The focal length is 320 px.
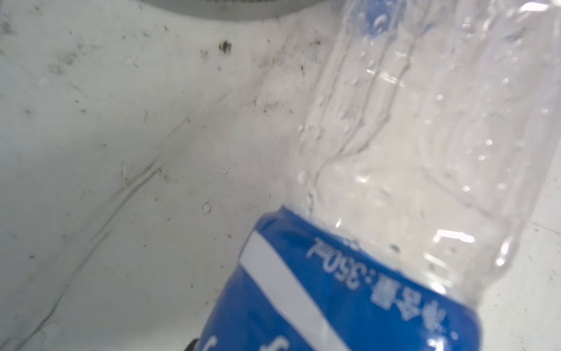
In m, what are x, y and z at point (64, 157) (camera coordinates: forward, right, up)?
(0.144, -0.091, 0.007)

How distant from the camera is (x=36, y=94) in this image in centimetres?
14.4

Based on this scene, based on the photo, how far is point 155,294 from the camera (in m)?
0.145

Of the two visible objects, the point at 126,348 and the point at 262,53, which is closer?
the point at 126,348

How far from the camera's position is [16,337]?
0.135 metres

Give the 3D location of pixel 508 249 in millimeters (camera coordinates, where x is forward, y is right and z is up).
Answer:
(176, 133, -40)

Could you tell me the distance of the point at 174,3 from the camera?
0.515 feet

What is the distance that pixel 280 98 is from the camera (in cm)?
16.1

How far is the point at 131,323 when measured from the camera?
14.2 cm

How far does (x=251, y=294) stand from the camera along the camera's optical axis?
6.5 centimetres

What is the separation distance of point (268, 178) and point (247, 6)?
79 millimetres

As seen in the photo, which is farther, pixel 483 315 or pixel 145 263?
pixel 483 315

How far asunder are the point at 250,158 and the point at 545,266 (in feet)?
0.605

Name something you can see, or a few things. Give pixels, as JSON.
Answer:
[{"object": "clear plastic bottle", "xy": [425, 119]}]

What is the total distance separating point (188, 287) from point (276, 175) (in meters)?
0.062

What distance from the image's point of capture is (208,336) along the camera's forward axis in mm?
70

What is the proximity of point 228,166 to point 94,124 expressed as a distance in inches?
2.32

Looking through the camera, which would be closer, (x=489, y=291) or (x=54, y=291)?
(x=54, y=291)
